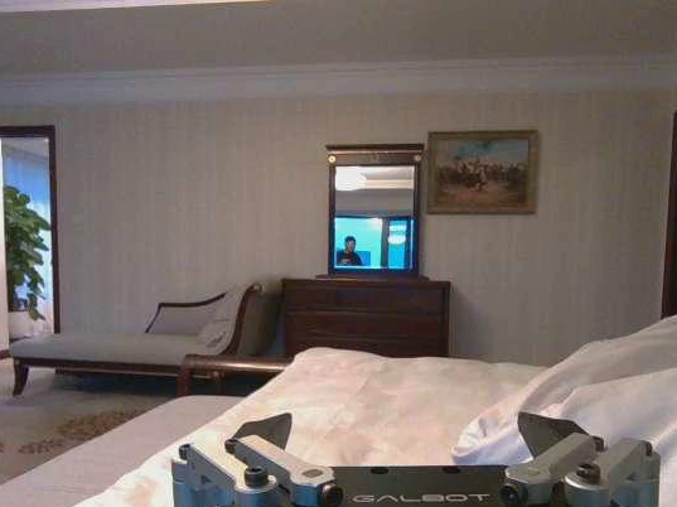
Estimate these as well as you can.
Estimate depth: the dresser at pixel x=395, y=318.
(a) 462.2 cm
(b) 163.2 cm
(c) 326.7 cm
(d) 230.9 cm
c
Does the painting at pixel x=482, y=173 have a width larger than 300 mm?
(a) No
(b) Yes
b
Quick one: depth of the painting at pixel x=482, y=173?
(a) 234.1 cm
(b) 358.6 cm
b
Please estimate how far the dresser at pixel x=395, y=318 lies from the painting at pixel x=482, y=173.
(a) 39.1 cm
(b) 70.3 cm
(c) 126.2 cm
c
